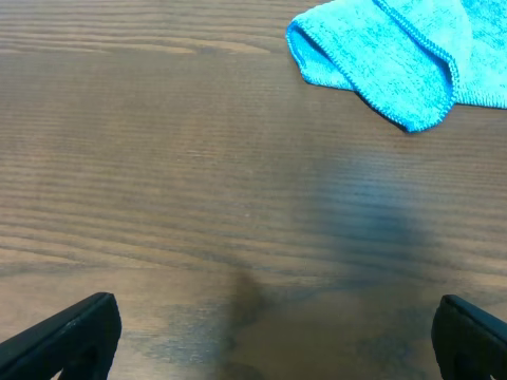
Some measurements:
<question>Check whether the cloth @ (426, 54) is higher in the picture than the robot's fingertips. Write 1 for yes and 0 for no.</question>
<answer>1.</answer>
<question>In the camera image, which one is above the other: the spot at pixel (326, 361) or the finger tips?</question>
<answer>In the camera image, the finger tips are above the spot at pixel (326, 361).</answer>
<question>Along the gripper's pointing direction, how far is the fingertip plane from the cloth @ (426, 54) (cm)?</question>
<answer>Roughly 18.7 centimeters ahead of the tips.</answer>
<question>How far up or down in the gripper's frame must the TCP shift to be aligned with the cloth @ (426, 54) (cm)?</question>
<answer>The gripper should go 5.3 centimeters up.</answer>
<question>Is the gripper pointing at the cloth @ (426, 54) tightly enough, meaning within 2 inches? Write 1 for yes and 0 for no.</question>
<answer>0</answer>
